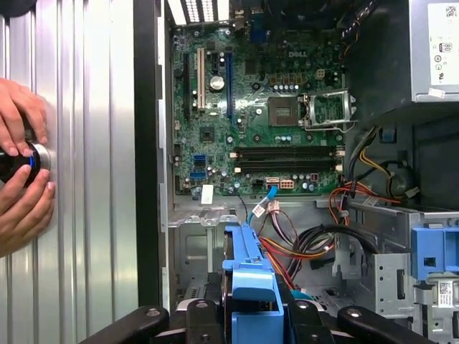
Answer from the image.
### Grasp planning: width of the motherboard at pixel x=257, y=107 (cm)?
about 24.3 centimetres

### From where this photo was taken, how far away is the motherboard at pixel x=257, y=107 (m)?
about 0.406 metres

